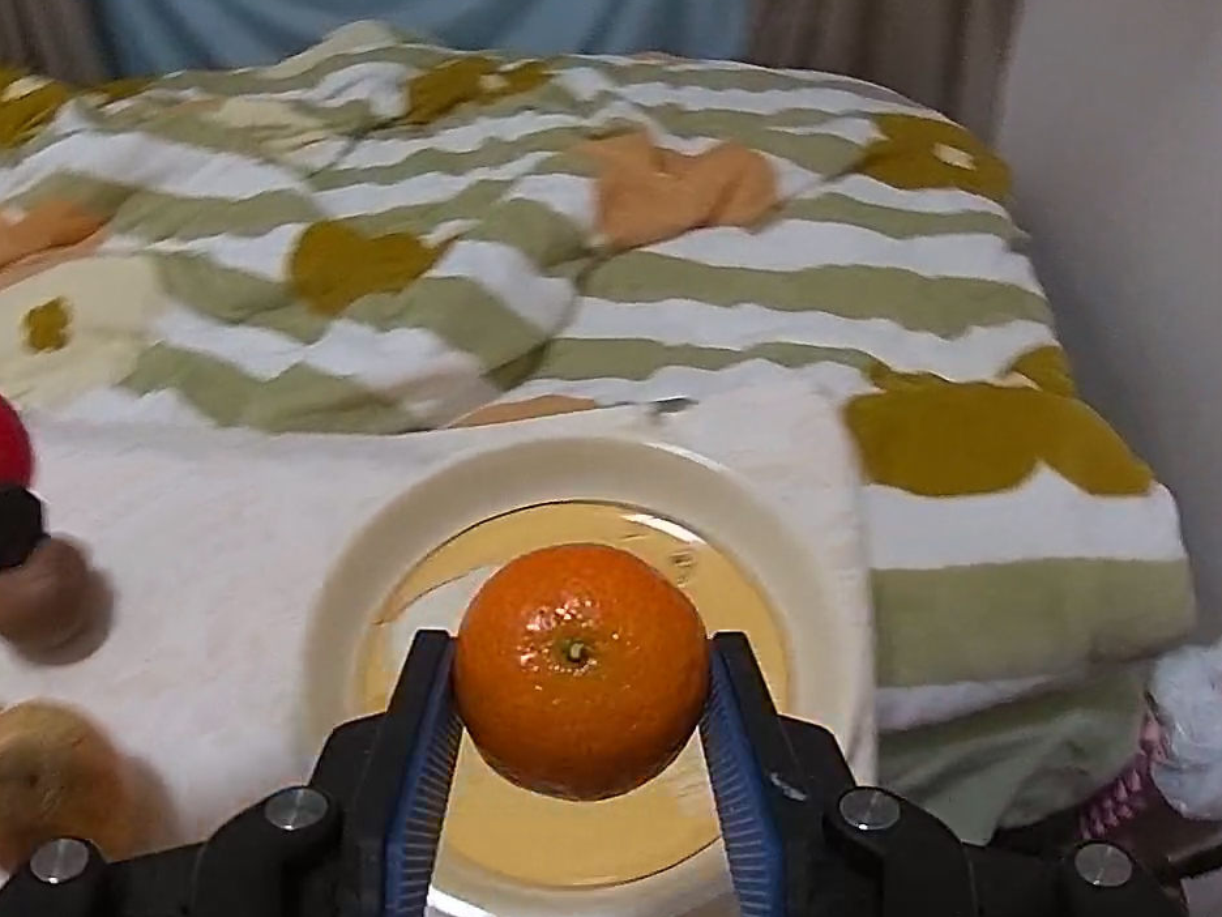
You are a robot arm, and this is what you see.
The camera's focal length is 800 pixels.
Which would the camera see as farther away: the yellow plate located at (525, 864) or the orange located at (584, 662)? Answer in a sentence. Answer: Of the yellow plate located at (525, 864) and the orange located at (584, 662), the one farther from the camera is the yellow plate.
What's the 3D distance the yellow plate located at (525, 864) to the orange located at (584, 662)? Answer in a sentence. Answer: The distance of the yellow plate located at (525, 864) from the orange located at (584, 662) is about 0.176 metres.
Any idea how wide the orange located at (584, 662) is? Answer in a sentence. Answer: The estimated width of the orange located at (584, 662) is 0.035 metres.
